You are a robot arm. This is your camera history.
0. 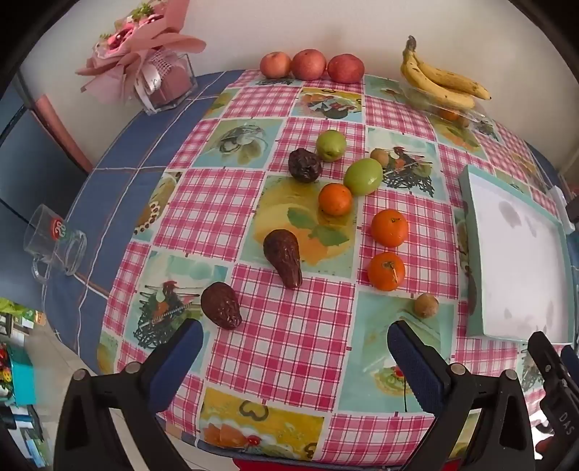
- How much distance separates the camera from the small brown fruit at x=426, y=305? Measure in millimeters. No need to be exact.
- ~176 mm
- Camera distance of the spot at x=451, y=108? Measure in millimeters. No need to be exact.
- ~265 mm
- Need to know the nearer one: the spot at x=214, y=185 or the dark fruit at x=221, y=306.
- the dark fruit at x=221, y=306
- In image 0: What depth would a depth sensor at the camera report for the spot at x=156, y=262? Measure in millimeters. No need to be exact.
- ~232 mm
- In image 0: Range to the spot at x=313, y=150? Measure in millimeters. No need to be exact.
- ~278 mm
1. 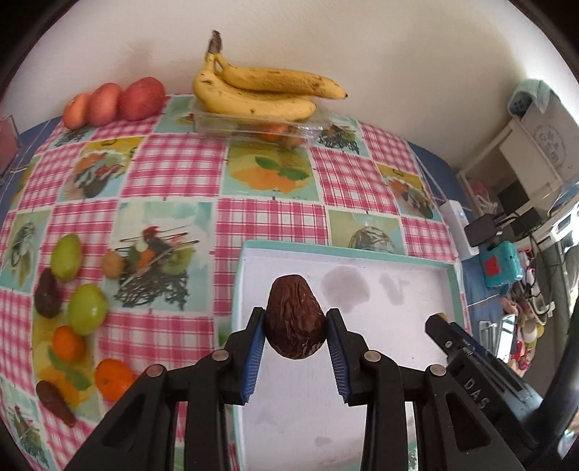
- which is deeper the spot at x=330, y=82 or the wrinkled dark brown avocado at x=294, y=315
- the spot at x=330, y=82
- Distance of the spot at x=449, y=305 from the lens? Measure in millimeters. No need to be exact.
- ~260 mm
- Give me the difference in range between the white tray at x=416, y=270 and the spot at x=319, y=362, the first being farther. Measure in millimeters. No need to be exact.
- ~79 mm
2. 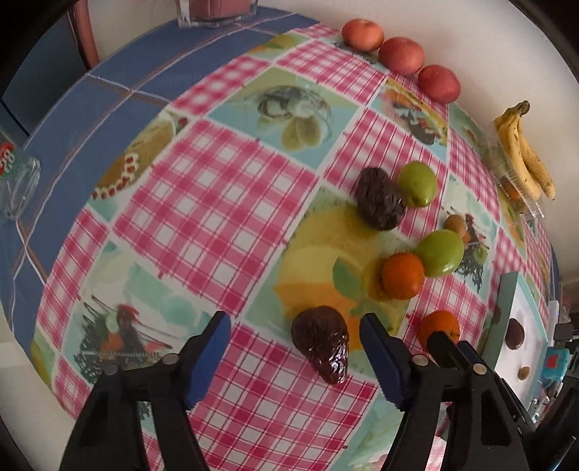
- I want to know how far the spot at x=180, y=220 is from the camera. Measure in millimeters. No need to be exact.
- ~143 mm
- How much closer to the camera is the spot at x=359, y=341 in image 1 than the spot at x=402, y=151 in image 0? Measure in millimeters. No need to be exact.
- 183 mm
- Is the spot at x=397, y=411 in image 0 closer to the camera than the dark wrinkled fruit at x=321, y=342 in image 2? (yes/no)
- no
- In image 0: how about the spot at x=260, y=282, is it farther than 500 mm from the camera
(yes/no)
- no
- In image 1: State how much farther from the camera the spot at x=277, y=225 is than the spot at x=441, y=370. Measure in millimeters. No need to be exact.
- ~174 mm
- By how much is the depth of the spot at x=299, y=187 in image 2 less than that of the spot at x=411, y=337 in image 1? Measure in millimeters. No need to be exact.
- 66 mm
